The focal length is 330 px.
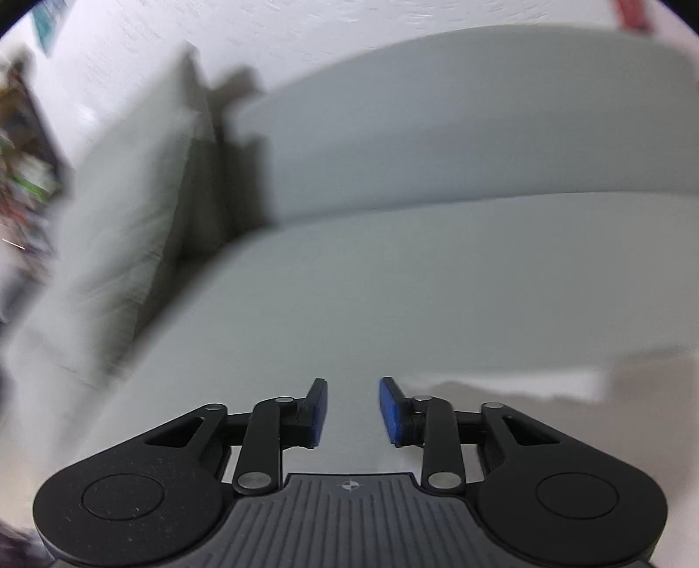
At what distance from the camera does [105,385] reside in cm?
34.8

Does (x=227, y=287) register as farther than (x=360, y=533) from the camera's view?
Yes

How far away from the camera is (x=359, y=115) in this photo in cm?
42.3

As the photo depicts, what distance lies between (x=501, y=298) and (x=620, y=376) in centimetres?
11.6

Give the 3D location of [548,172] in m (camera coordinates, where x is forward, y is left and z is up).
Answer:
(0.343, -0.251, 0.178)

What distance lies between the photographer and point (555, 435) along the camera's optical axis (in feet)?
0.238

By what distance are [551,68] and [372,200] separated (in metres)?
0.336

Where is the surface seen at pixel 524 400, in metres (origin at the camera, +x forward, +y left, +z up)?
(0.173, -0.102, -0.055)

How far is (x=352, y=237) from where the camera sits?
40.5 centimetres

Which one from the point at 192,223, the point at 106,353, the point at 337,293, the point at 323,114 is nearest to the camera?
the point at 337,293

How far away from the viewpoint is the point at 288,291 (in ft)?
1.174

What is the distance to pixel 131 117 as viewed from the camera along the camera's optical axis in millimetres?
510

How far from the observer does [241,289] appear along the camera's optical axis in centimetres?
40.5

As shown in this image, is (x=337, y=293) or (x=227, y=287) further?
(x=227, y=287)

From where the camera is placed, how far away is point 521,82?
309mm

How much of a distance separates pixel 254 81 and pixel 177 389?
0.631 metres

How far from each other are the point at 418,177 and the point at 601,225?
0.253 m
